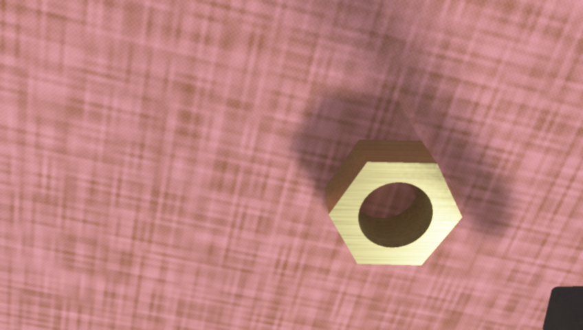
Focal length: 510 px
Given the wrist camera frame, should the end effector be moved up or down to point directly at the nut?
up
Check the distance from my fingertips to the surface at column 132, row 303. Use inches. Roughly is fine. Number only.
1
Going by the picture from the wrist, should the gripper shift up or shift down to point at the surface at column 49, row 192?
up
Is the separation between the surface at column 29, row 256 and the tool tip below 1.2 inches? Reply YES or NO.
NO
